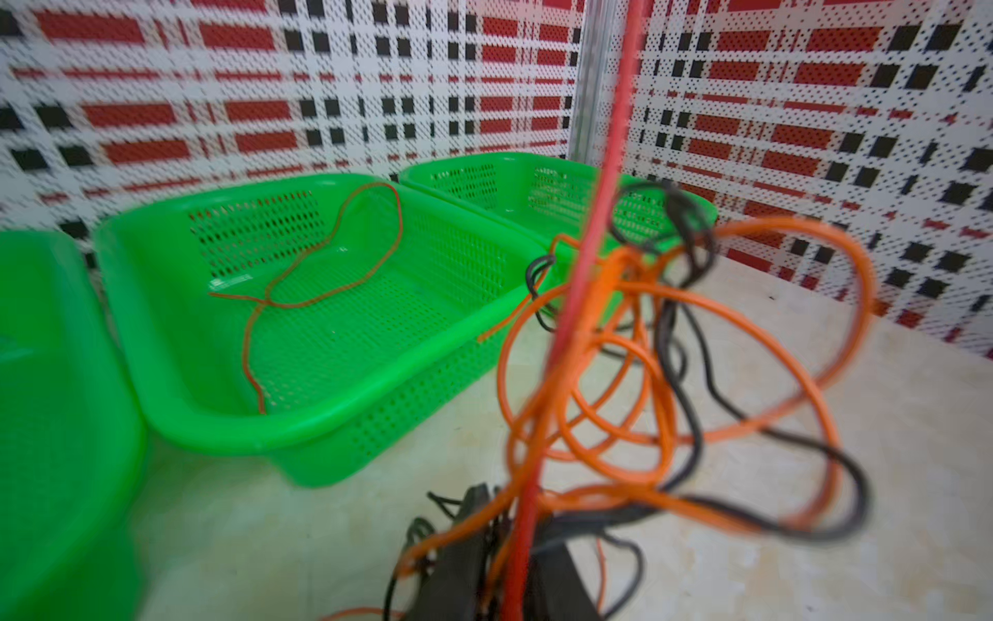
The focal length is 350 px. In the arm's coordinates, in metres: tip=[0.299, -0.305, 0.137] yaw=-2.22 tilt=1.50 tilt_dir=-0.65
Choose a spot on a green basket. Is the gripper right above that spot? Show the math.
Green basket: pixel (349, 410)
Spot straight below the gripper: (500, 508)
Gap right in the image ≈ -0.069 m
Gap up in the image ≈ 0.062 m
Image right, in the arm's axes = (cos(yaw), sin(yaw)) = (cos(-2.22), sin(-2.22)) = (-0.605, -0.797)
Image up, in the arm's axes = (-sin(yaw), cos(yaw)) = (0.797, -0.605)
Move = gap right × image right + gap up × image up = -0.069 × (-0.605, -0.797) + 0.062 × (0.797, -0.605) = (0.091, 0.017) m
New position = tip + move = (0.299, -0.305) + (0.091, 0.017) = (0.390, -0.288) m
Distance to move = √(0.091² + 0.017²) = 0.093 m
Lined up (within 0.02 m)? 0.093 ≥ 0.02, so no
